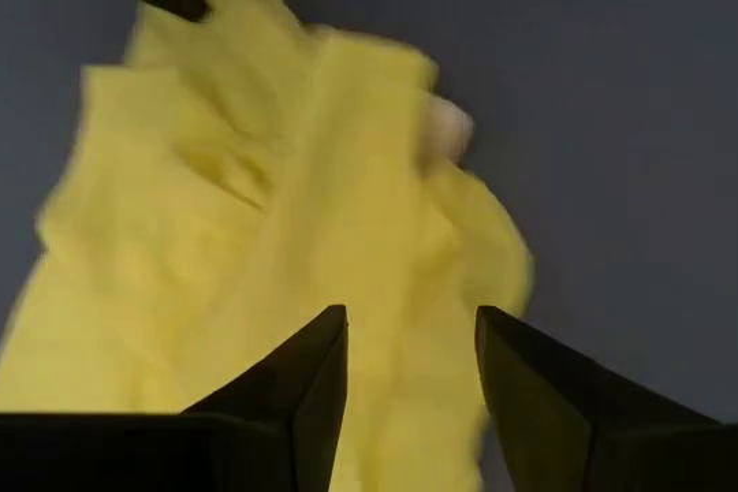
How far across, left or right, is the garment @ [248, 209] from the jaws?
A. 6.4 centimeters to the left
B. 6.4 centimeters to the right
-> A
How far ahead of the fingertips is the garment @ [248, 209], measured along the gripper's pointing direction?
A. 9.7 centimeters
B. 21.1 centimeters
C. 4.5 centimeters
-> A
